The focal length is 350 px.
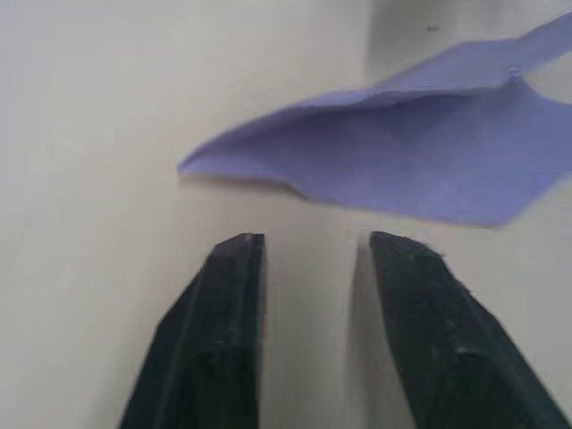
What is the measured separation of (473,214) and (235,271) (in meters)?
0.09

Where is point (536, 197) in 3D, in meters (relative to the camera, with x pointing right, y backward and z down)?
(0.085, -0.120, -0.005)

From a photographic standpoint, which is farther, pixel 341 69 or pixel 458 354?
pixel 341 69

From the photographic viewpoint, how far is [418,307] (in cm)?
6.8

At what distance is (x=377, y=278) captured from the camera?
0.08m

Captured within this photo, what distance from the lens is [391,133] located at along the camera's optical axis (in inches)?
4.78

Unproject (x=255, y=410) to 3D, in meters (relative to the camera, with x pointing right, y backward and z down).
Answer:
(-0.006, -0.061, 0.035)

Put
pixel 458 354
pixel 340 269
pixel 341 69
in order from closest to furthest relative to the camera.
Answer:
pixel 458 354 < pixel 340 269 < pixel 341 69

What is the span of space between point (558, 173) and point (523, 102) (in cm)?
2.9

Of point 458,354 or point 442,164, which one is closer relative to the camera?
point 458,354

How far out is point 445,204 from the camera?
112mm

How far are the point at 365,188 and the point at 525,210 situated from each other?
57mm

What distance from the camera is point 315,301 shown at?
0.329 ft

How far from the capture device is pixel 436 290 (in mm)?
66

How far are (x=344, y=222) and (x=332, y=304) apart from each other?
0.084ft

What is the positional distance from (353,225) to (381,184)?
0.02 meters

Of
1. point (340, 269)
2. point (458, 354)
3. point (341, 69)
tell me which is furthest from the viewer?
point (341, 69)

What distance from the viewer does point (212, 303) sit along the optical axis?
0.215ft

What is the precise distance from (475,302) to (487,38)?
0.15 m

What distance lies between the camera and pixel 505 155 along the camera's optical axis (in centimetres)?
12.1

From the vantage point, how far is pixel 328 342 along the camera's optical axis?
9.3 cm

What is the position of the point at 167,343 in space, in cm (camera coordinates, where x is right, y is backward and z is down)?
(-2.1, -6.1, 2.3)

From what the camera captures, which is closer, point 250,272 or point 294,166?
point 250,272
